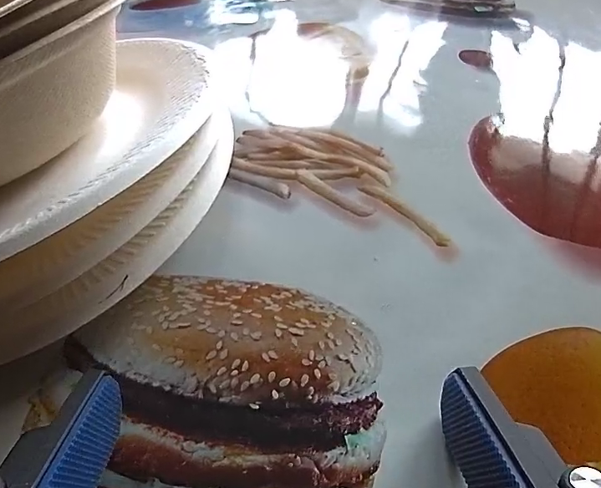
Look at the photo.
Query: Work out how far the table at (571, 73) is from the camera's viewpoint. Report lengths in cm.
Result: 23.0 centimeters.
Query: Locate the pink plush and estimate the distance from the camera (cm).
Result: No pink plush visible.
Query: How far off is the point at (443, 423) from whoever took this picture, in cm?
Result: 11.6 centimeters.
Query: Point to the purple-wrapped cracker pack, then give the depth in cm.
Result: Purple-wrapped cracker pack not found.
